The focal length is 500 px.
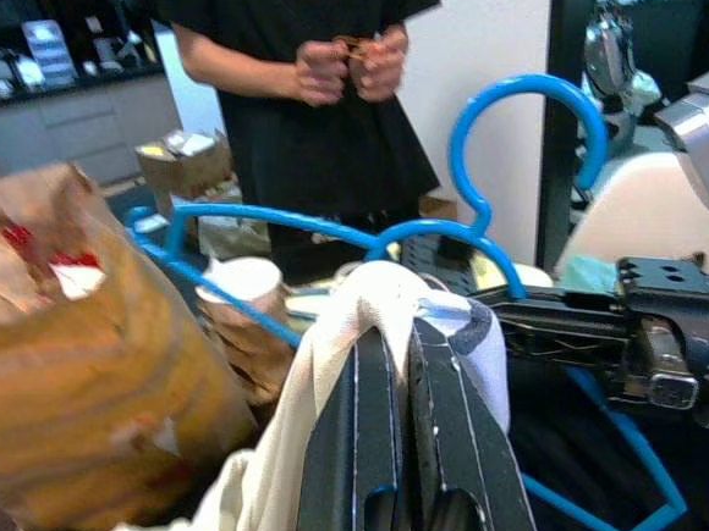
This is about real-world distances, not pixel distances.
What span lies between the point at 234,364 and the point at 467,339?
0.435 m

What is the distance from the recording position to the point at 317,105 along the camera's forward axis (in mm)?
833

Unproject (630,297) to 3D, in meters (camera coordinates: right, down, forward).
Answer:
(0.102, 0.012, 0.180)

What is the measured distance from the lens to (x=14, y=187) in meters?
0.383

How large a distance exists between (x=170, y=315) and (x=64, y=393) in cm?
8.5

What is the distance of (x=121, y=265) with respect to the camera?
32.6 cm

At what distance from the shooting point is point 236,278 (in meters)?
0.523

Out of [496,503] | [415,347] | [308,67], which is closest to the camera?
[496,503]

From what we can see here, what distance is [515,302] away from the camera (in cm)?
19.6

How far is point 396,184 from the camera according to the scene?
0.890 m

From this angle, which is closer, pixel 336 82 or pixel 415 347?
pixel 415 347

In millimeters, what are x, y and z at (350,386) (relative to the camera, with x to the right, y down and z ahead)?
(-1, 20, 83)

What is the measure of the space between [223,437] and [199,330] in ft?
0.344

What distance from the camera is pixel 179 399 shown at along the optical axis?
36.6 cm

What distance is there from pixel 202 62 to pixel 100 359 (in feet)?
2.197

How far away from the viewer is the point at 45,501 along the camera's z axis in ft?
1.125

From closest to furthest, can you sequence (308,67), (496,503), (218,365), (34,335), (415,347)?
(496,503) → (415,347) → (34,335) → (218,365) → (308,67)

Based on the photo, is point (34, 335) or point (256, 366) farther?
point (256, 366)

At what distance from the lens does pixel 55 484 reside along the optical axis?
0.337 metres

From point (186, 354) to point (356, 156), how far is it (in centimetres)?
57.1

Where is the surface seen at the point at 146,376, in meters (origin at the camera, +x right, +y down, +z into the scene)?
(-0.138, 0.074, 0.328)
